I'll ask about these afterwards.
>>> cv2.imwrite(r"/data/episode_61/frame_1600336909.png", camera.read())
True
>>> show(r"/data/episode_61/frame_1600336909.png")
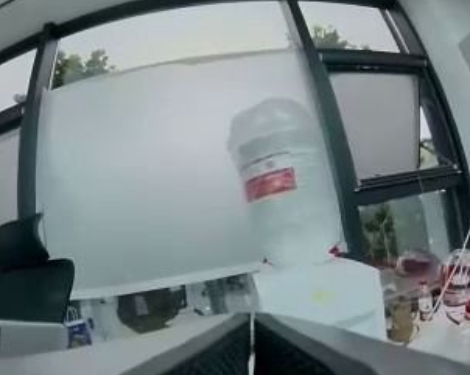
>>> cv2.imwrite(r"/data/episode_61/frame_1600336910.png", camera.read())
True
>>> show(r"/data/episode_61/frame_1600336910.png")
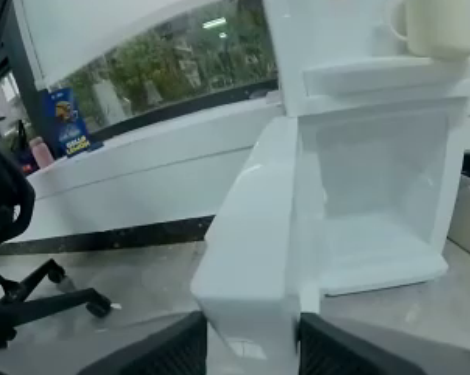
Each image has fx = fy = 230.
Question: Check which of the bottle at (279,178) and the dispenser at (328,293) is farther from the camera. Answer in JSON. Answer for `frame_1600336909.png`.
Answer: {"value": "bottle"}

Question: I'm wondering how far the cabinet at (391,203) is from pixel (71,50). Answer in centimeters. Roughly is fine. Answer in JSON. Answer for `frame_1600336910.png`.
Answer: {"value_cm": 140}

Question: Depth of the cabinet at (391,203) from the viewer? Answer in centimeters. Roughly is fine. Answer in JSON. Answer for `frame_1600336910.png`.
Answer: {"value_cm": 51}

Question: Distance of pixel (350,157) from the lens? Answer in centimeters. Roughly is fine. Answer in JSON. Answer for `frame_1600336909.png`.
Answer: {"value_cm": 113}

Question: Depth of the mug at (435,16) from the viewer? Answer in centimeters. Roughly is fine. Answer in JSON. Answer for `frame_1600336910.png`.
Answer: {"value_cm": 17}

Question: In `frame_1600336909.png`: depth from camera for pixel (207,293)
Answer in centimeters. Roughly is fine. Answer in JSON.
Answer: {"value_cm": 111}

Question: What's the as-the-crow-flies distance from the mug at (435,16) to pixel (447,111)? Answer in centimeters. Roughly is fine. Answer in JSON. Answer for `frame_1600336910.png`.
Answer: {"value_cm": 17}

